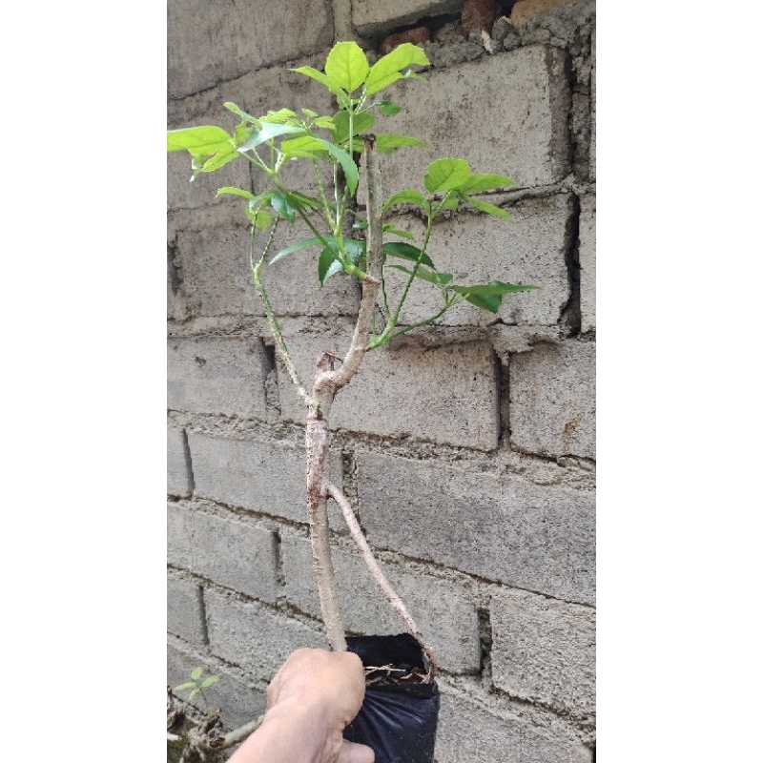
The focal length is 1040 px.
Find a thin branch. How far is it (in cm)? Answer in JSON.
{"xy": [367, 281], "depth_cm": 101.4}
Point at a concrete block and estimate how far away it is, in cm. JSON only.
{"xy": [481, 524], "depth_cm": 126.6}
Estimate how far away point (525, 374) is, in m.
1.209
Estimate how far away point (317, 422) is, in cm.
105.7
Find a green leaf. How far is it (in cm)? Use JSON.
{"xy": [493, 288], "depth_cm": 109.8}
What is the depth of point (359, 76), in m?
0.960
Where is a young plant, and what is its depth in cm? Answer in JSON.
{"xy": [343, 247], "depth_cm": 102.6}
